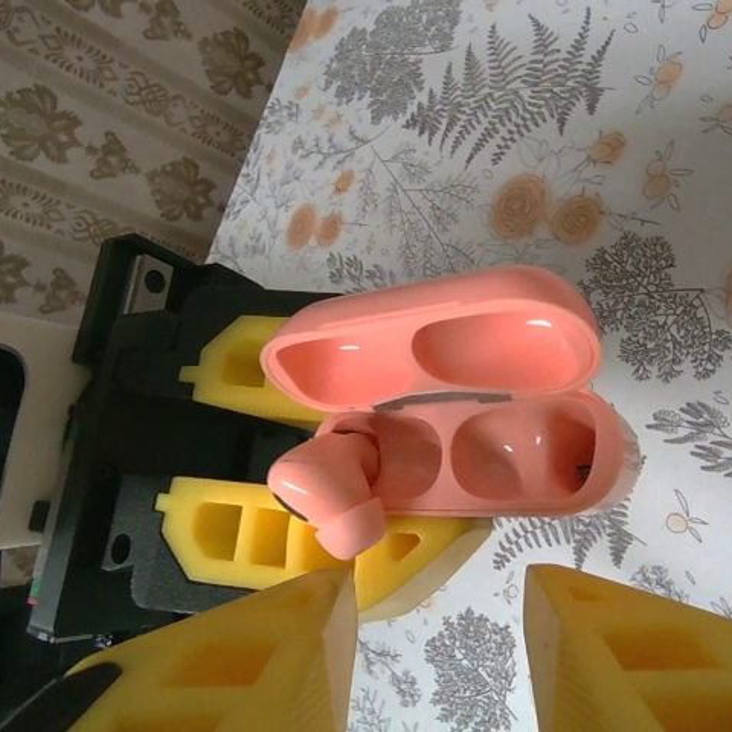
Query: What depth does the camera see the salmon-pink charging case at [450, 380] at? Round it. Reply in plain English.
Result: The distance between the lens and the salmon-pink charging case at [450, 380] is 0.10 m.
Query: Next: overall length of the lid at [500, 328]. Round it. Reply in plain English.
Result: The maximum extent of the lid at [500, 328] is roughly 0.06 m.
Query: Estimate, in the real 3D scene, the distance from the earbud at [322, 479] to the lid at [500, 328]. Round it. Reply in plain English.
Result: The earbud at [322, 479] and the lid at [500, 328] sit about 0.04 m from each other.
